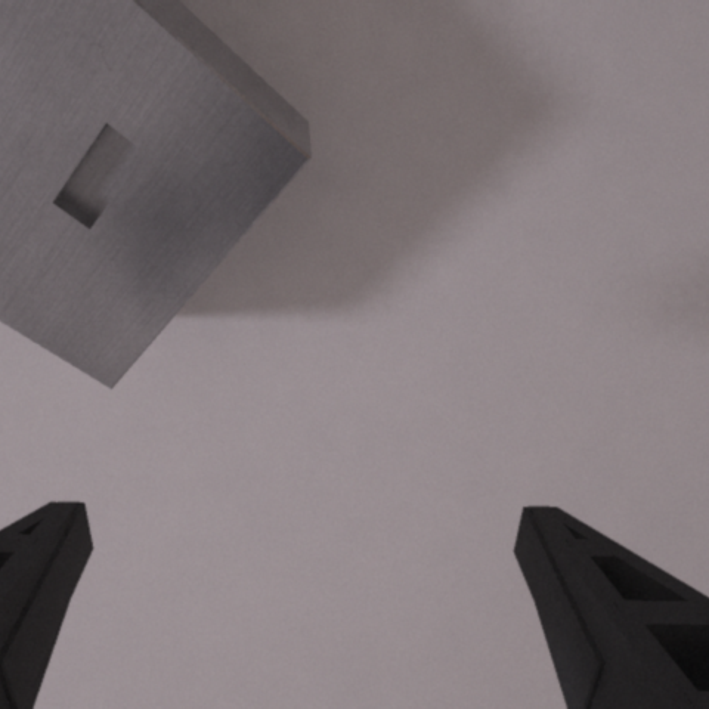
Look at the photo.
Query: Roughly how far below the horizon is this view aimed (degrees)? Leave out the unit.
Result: 58
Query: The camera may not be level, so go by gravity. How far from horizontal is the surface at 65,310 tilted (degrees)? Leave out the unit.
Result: 0
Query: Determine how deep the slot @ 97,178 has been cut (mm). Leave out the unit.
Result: 4
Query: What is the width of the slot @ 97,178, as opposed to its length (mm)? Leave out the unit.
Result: 8
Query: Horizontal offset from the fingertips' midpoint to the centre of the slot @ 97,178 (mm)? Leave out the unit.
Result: 57
